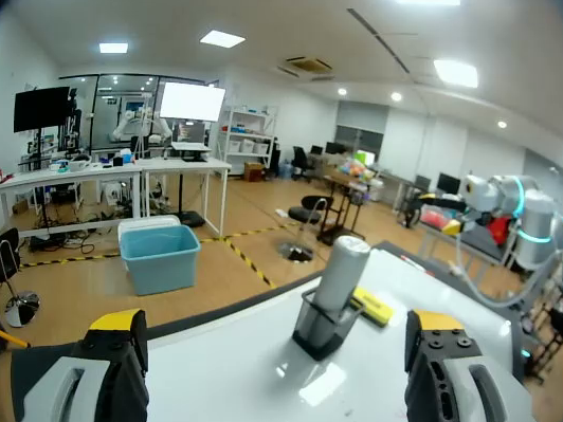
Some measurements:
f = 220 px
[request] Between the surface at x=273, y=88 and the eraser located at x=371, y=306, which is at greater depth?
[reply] The surface at x=273, y=88
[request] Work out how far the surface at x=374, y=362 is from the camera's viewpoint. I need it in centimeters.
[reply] 29.7 centimeters
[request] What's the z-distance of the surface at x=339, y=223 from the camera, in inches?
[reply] 118.4 inches
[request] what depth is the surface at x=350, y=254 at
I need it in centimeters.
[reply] 25.2 centimeters
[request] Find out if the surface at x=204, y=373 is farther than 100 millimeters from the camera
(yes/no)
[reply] Yes
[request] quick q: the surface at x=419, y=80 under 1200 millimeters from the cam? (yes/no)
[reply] No
